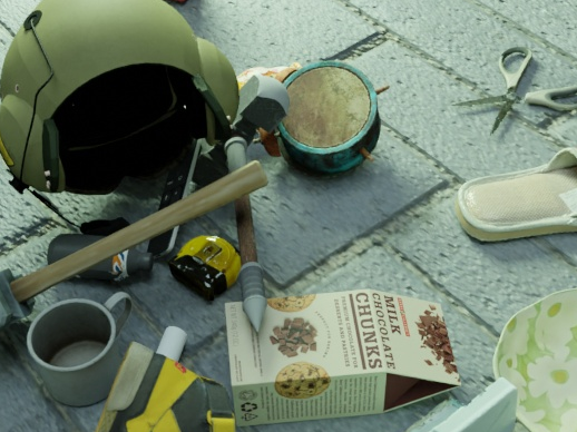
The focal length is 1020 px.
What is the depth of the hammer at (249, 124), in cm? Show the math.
Edges: (279, 81), (252, 328)
Physical size parallel to the image plane ≈ 25.0 cm
Size in the image = √((279 - 252)² + (328 - 81)²) = 248 px
Distance from the camera = focal length × physical size / size in the image = 1020 × 25.0 / 248 = 102.8 cm
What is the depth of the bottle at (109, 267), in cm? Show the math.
Edges: (47, 252), (153, 263)
Physical size parallel to the image plane ≈ 11.2 cm
Size in the image = √((153 - 47)² + (263 - 252)²) = 107 px
Distance from the camera = focal length × physical size / size in the image = 1020 × 11.2 / 107 = 106.8 cm
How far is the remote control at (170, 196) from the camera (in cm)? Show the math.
Edges: (194, 139), (158, 258)
Physical size parallel to the image plane ≈ 13.5 cm
Size in the image = √((194 - 158)² + (258 - 139)²) = 124 px
Distance from the camera = focal length × physical size / size in the image = 1020 × 13.5 / 124 = 111.0 cm
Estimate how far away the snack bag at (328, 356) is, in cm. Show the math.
Edges: (229, 367), (451, 345)
Physical size parallel to the image plane ≈ 20.9 cm
Size in the image = √((451 - 229)² + (367 - 345)²) = 223 px
Distance from the camera = focal length × physical size / size in the image = 1020 × 20.9 / 223 = 95.6 cm
